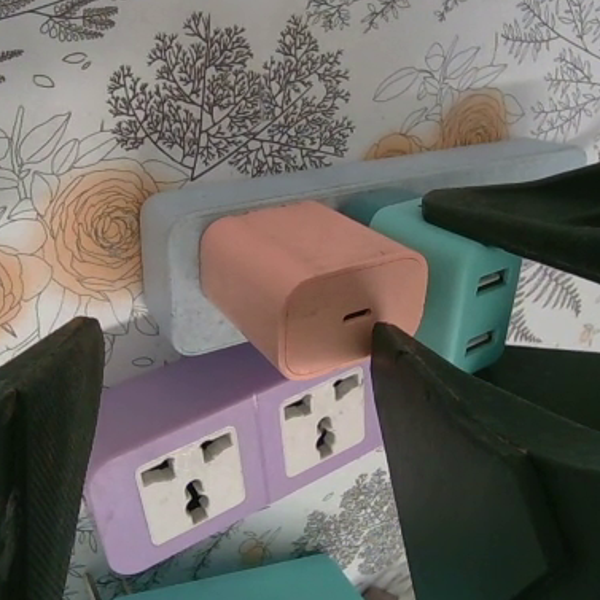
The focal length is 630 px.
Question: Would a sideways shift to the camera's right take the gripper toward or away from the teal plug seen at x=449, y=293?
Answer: toward

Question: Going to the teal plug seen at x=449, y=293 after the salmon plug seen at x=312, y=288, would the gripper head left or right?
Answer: right

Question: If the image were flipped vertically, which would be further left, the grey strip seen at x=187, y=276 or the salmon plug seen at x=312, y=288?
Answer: the grey strip

